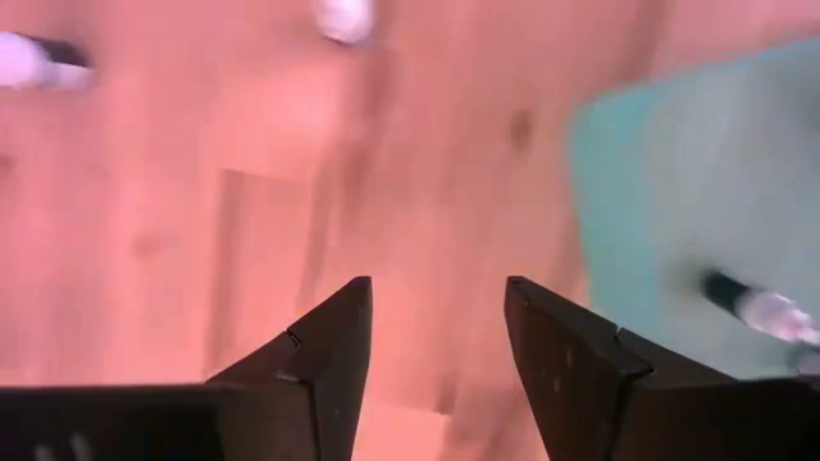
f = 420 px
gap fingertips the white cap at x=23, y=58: 169 millimeters
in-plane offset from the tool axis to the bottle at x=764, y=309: right: 146 millimeters, down: 42 millimeters
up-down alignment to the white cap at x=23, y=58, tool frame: up: 60 millimeters
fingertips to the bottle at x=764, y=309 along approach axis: 62 millimeters
